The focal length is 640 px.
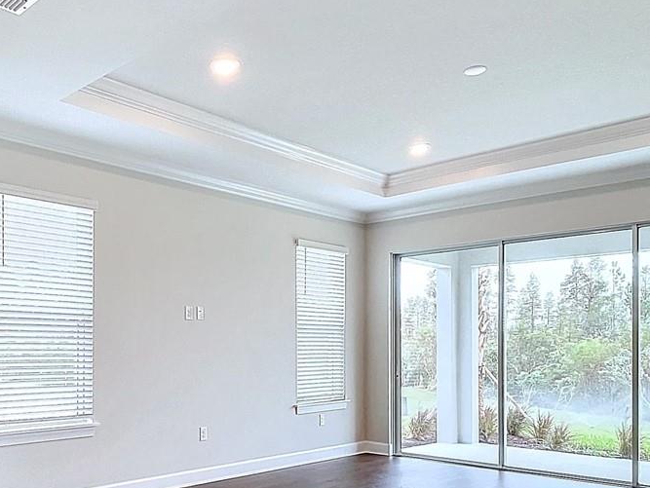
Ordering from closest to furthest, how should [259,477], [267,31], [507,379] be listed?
1. [267,31]
2. [259,477]
3. [507,379]

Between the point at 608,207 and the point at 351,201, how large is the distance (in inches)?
95.0

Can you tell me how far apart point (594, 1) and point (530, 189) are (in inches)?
133

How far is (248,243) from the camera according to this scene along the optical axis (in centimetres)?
649

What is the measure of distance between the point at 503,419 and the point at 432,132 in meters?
3.21

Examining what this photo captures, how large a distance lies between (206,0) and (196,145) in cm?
212

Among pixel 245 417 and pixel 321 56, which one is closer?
pixel 321 56

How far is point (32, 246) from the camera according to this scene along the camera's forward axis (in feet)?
14.9

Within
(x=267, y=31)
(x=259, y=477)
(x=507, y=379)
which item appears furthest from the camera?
(x=507, y=379)

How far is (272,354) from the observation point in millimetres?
6611

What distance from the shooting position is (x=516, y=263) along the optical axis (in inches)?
286

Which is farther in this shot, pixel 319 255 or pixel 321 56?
pixel 319 255

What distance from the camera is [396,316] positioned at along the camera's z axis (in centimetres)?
794

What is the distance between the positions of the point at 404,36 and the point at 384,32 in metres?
0.14

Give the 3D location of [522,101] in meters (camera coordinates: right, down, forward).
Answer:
(1.33, -0.96, 5.23)

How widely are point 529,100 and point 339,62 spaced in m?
1.63

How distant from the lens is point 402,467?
690cm

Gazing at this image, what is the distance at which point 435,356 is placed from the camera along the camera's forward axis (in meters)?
7.88

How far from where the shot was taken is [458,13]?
3817 millimetres

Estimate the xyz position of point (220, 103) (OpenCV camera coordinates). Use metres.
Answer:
(-0.83, -1.01, 4.92)

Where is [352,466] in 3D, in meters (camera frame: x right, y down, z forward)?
(0.26, 2.45, 6.86)

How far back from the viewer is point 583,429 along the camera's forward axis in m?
6.69

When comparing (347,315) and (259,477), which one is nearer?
(259,477)
